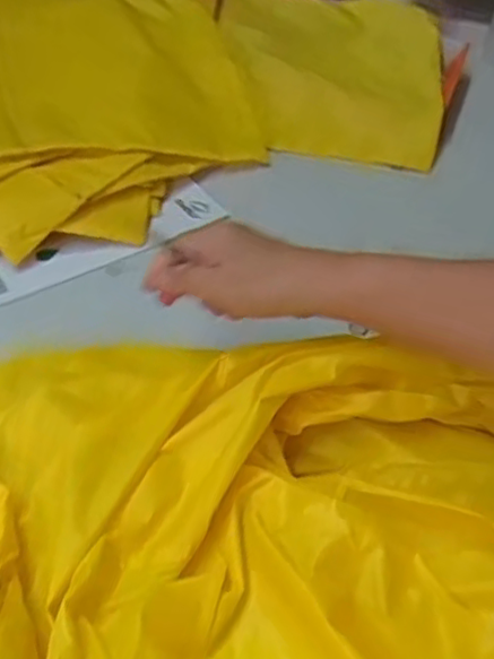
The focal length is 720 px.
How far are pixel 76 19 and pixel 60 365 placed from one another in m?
0.463

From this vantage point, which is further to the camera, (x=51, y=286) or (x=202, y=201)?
(x=202, y=201)

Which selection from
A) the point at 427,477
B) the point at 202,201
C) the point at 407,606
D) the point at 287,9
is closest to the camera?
the point at 407,606

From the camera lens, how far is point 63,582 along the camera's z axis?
408mm

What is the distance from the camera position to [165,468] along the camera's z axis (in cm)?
45.7

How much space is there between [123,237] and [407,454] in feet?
1.101

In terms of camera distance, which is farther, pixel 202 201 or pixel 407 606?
pixel 202 201

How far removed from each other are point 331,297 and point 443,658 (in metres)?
0.229

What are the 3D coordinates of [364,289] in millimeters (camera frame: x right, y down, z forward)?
(68, -21, 439)

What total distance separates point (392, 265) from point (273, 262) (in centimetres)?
7.1

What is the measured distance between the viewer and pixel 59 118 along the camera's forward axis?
0.743 meters

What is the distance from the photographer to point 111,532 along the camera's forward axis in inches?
16.96

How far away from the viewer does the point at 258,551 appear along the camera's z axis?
0.439 metres

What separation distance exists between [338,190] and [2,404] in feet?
1.465

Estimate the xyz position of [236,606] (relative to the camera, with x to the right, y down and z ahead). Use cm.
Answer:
(-0.6, 17.1, 42.6)

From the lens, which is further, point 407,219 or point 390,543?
point 407,219

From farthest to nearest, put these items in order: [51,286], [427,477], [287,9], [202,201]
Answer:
[287,9], [202,201], [51,286], [427,477]

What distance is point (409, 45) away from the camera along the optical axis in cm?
87.7

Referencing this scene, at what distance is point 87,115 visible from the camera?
74.4 cm

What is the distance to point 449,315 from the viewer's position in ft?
1.379

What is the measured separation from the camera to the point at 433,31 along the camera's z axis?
0.888 metres

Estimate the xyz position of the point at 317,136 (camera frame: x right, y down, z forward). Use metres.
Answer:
(0.072, -0.200, 0.824)

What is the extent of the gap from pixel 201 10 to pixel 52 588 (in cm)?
66.9
